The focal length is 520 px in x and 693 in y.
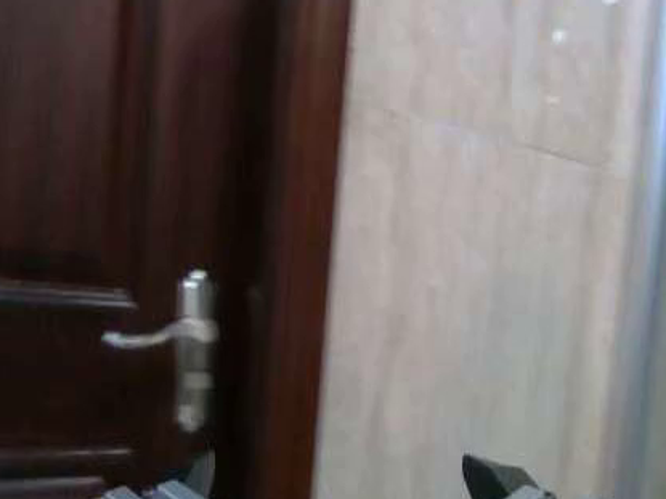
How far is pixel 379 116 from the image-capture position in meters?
0.608

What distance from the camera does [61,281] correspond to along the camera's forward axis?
55.1cm

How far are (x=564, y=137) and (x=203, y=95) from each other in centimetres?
48.4

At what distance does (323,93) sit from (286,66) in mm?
44

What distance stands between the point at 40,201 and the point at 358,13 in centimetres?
37.3

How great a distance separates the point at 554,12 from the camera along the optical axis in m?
0.721

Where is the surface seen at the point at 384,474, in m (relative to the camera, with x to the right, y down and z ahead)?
(0.062, 0.205, 0.626)

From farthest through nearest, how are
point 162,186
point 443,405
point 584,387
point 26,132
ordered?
point 584,387 → point 443,405 → point 162,186 → point 26,132

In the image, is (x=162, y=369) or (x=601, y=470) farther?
(x=601, y=470)

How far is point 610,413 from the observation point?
0.792 metres

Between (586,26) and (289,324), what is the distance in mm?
527

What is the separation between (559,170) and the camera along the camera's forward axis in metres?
0.735

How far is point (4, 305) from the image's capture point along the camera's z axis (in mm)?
525

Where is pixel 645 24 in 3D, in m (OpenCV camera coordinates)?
(0.457, -0.245, 0.801)

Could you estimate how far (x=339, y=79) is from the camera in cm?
56.2

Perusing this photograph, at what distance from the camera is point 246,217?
60.8 cm

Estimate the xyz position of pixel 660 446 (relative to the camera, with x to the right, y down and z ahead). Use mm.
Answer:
(490, 223, 789)

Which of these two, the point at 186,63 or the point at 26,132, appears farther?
the point at 186,63

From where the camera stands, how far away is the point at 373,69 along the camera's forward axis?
603mm

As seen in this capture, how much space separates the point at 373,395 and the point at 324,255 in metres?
0.148

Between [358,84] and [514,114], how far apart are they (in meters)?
0.229

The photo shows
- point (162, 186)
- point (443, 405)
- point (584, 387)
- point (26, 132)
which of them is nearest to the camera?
point (26, 132)

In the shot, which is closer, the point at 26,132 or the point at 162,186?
the point at 26,132
